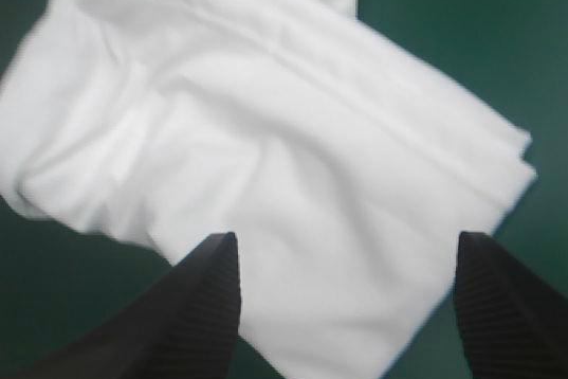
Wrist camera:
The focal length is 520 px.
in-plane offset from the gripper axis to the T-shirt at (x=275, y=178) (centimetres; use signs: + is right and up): -3.4, -4.6
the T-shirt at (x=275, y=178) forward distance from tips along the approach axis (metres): 0.144
